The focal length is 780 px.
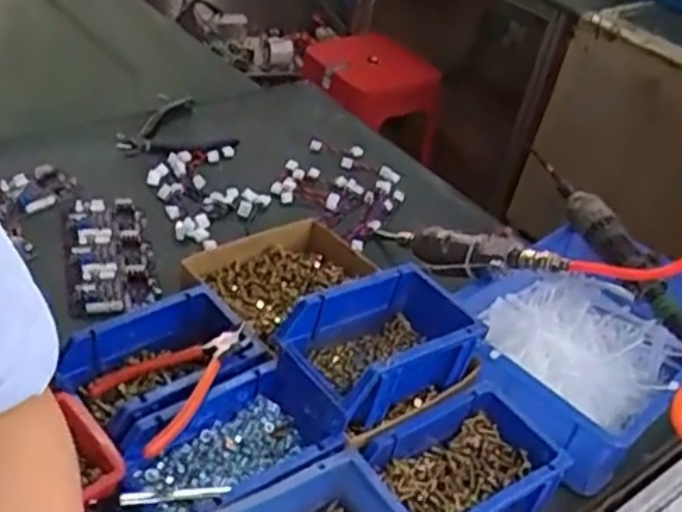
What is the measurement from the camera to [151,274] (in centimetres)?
82.7

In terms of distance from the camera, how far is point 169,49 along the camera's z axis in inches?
53.76

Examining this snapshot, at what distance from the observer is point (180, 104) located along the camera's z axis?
1.120 m

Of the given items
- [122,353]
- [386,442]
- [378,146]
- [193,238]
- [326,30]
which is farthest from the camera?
[326,30]

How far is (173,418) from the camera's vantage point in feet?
1.983

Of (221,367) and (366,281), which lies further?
(366,281)

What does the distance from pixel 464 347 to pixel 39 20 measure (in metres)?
1.208

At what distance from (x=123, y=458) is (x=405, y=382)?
0.787 feet

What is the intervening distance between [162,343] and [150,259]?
0.524ft

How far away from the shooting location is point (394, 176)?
1067 mm

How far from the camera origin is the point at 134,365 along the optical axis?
2.284ft

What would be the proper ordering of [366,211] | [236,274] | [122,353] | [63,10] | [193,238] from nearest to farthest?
[122,353]
[236,274]
[193,238]
[366,211]
[63,10]

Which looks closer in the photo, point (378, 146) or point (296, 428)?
point (296, 428)

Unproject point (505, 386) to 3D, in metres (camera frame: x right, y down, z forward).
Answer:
(0.145, 0.115, 0.699)

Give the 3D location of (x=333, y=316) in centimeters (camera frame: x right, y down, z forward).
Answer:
(-0.7, 5.5, 71.0)

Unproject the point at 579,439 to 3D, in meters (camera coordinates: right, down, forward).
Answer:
(0.199, 0.154, 0.665)

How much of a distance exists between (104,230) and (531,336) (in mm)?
477

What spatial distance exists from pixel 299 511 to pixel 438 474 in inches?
5.43

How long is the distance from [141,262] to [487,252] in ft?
1.203

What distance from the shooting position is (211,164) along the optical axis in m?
1.023

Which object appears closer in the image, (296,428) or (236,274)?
(296,428)

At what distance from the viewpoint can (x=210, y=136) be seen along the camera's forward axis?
43.03 inches

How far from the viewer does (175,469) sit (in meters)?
0.625
